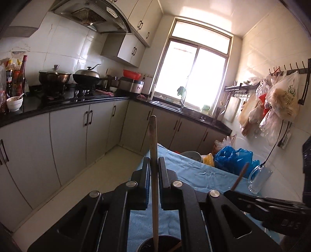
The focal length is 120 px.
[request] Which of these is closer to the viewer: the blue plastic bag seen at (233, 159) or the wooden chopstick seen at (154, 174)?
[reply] the wooden chopstick
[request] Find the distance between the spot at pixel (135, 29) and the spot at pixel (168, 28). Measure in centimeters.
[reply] 91.4 cm
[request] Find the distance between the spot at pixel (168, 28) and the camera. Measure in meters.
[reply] 1.595 m
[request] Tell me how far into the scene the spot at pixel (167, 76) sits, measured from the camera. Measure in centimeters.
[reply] 197.6 cm
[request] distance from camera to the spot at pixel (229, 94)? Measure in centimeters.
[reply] 153.6 cm
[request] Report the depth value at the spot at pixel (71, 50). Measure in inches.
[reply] 31.9 in
